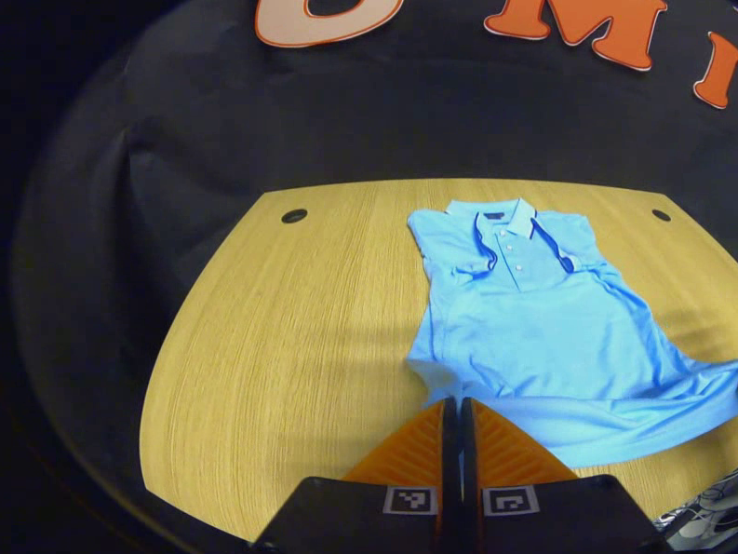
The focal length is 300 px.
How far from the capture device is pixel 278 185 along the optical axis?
0.68 meters

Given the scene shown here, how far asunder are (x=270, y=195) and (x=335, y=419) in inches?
24.22

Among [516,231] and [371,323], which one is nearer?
[371,323]

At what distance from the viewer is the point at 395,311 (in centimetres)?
38.9

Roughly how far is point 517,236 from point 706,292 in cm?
41.4

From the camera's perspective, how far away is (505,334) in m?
0.32

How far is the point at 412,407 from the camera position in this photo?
286 mm

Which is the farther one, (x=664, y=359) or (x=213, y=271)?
(x=213, y=271)

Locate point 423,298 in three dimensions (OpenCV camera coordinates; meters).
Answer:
(0.074, 0.033, 0.398)

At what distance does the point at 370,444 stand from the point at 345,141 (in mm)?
598

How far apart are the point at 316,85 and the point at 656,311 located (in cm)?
75.0

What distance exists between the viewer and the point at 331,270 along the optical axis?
0.47 m

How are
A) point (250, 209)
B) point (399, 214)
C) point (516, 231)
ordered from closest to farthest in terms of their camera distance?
1. point (516, 231)
2. point (399, 214)
3. point (250, 209)

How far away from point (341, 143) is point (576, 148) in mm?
520

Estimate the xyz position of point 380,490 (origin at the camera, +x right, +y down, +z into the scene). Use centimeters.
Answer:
(-0.3, 7.0, 6.6)

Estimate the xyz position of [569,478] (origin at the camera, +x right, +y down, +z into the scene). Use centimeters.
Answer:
(5.8, 7.7, 5.9)

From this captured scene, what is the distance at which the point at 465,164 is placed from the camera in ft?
1.92

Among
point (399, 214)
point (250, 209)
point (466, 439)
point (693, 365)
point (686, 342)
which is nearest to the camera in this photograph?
point (466, 439)

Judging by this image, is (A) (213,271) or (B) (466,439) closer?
(B) (466,439)

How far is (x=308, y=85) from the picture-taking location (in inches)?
18.13

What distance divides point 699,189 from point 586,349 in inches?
33.55

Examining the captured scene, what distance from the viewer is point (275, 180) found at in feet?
2.18

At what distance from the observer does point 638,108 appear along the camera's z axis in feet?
1.13
